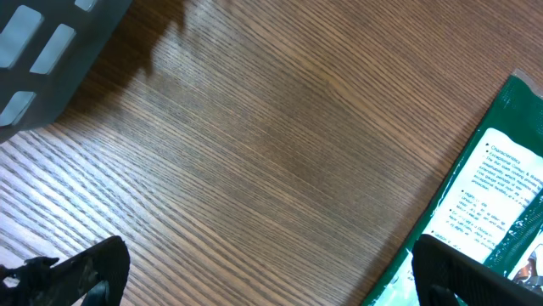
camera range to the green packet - 7.2 inches
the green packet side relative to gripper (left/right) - right
